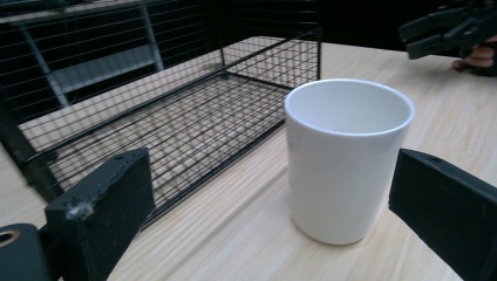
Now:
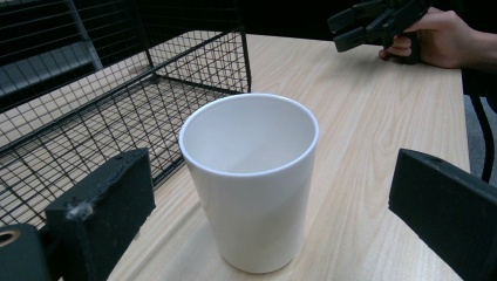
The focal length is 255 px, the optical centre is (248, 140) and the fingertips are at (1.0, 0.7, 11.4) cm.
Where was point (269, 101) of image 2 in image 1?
[357, 86]
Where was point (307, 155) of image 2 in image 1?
[399, 129]
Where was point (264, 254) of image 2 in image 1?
[336, 227]
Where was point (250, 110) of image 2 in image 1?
[337, 94]
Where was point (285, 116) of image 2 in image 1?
[373, 101]
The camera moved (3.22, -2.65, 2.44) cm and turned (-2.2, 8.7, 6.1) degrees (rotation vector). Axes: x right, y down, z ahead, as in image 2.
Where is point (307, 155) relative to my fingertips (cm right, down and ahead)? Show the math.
Same point in image 1: (399, 129)
Lens distortion: small
Corrected for the turn = (399, 129) rotated by (2.2, -8.7, -6.1) degrees = (349, 107)
Shift in y = 107 - 155 = -48 px
Pixels from centre = 107 - 140 = -33 px
Depth = (focal length * move down - pixels from centre * move ahead) / shift = (255 * (-2.65) - (-33) * 2.44) / (-48) = (-675.75 - (-80.52)) / (-48) = -595.23 / (-48) = 12.4 cm
Right of the camera = (x - centre x) * depth / focal length = (307 - 248) * 12.4 / 255 = 2.9 cm
Down from the camera = (y - centre y) * depth / focal length = (155 - 140) * 12.4 / 255 = 0.7 cm
From the fingertips = (right, down, depth) - fingertips = (2.9, 0.7, 12.4) - (1.0, 0.7, 11.4) = (1.9, 0.0, 1.0) cm
Would closing now pinch that exact spot? maybe
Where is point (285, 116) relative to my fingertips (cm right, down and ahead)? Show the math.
Same point in image 1: (373, 101)
Lens distortion: small
Corrected for the turn = (373, 101) rotated by (2.2, -8.7, -6.1) degrees = (324, 83)
Shift in x = 324 - 285 = 39 px
Pixels from centre = 324 - 248 = 76 px
Depth = (focal length * move right - pixels from centre * move ahead) / shift = (255 * 3.22 - 76 * 2.44) / 39 = (821.1 - 185.44) / 39 = 635.66 / 39 = 16.3 cm
Right of the camera = (x - centre x) * depth / focal length = (285 - 248) * 16.3 / 255 = 2.4 cm
Down from the camera = (y - centre y) * depth / focal length = (116 - 140) * 16.3 / 255 = -1.5 cm
From the fingertips = (right, down, depth) - fingertips = (2.4, -1.5, 16.3) - (1.0, 0.7, 11.4) = (1.4, -2.2, 4.9) cm
Would closing now pinch that exact spot? no
